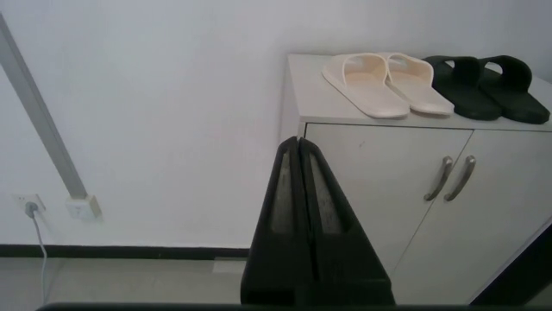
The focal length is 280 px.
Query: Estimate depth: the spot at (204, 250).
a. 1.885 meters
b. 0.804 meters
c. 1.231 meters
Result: b
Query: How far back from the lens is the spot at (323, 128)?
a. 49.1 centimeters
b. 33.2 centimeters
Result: b
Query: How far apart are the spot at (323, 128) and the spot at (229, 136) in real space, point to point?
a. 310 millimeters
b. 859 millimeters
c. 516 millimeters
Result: a
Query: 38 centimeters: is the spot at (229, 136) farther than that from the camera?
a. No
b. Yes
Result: b
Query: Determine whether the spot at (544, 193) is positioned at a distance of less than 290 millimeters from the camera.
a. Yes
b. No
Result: b
